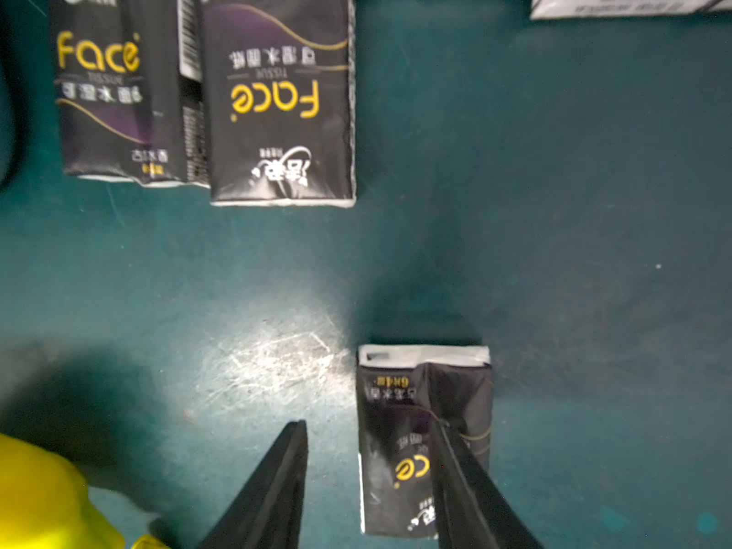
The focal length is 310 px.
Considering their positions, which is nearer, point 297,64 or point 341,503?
point 297,64

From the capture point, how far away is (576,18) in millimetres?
100

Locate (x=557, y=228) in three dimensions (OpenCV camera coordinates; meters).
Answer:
(0.067, -0.015, 0.111)

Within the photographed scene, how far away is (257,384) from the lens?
13.2cm

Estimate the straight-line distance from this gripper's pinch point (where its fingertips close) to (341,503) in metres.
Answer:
0.064

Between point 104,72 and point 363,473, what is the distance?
5.90 inches

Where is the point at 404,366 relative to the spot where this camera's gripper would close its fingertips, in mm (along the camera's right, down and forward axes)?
(16, -20, 11)

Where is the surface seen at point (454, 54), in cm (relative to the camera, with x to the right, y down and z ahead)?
(3.0, -6.9, 10.4)

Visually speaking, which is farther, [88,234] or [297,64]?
[88,234]

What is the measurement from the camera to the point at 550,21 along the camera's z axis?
100 mm

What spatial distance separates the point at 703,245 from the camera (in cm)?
10.9

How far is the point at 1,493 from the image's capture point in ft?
0.351

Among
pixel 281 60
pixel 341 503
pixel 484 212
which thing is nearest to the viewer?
pixel 281 60

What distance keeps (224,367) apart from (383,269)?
0.080 meters

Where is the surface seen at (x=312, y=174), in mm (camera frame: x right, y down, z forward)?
(-17, -29, 95)

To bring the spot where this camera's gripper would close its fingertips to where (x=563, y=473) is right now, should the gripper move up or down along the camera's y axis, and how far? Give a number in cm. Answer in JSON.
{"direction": "down", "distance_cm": 2.5}

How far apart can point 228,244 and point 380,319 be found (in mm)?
67

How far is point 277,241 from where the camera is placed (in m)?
0.121

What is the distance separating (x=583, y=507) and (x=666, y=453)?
0.037 meters

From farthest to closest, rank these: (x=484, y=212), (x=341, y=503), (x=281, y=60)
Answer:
(x=341, y=503), (x=484, y=212), (x=281, y=60)

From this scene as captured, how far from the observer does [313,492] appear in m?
0.140

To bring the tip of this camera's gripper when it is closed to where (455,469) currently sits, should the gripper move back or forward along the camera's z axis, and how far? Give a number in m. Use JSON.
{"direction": "back", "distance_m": 0.022}

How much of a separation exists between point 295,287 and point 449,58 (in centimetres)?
9.4

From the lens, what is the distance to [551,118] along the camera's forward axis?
4.14 inches

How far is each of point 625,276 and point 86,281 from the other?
215 millimetres

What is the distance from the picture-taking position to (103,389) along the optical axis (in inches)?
5.49

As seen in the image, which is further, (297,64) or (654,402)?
(654,402)
